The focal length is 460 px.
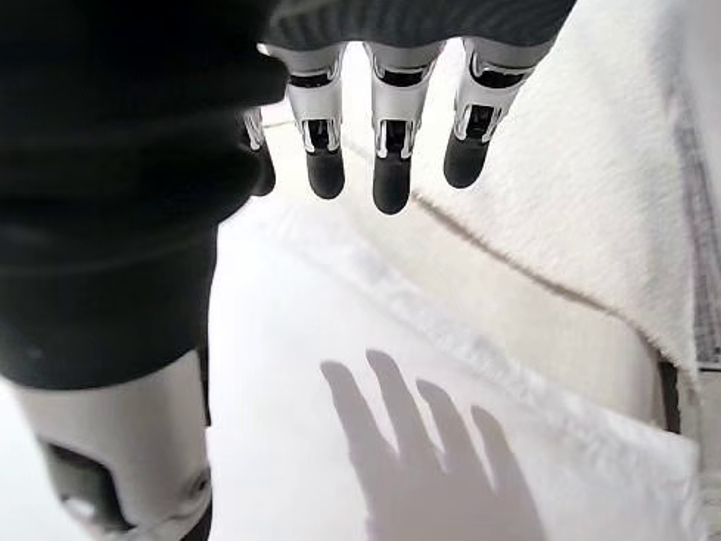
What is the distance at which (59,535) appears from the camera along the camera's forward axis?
0.23m

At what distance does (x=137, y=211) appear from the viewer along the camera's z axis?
0.178 feet

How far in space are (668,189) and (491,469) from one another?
21.9 cm

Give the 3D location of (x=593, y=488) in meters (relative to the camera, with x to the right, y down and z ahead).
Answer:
(0.124, 0.117, 0.249)

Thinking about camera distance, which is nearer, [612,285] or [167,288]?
[167,288]

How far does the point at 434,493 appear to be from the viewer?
0.801 feet

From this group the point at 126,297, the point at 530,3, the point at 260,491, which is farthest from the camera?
the point at 260,491

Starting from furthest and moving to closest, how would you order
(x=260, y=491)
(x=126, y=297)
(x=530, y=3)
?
(x=260, y=491) → (x=530, y=3) → (x=126, y=297)

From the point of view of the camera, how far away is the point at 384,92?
15.1 centimetres

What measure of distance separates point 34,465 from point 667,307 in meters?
0.38

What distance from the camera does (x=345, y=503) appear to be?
0.24 metres

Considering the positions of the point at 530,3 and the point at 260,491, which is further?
the point at 260,491

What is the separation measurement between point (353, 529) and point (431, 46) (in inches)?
8.81

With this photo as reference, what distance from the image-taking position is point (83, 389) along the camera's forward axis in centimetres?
6.3

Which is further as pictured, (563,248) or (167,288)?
(563,248)

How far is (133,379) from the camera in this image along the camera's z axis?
66 millimetres

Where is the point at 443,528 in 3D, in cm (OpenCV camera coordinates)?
(4.3, 13.5, 23.7)

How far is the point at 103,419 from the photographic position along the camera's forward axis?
66 millimetres

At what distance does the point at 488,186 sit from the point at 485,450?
0.17 meters

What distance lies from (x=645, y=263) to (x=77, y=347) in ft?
1.06

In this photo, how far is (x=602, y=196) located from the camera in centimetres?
31.7

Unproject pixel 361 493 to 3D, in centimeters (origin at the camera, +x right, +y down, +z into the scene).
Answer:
(0.1, 12.0, 24.2)

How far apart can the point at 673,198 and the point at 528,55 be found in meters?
0.27
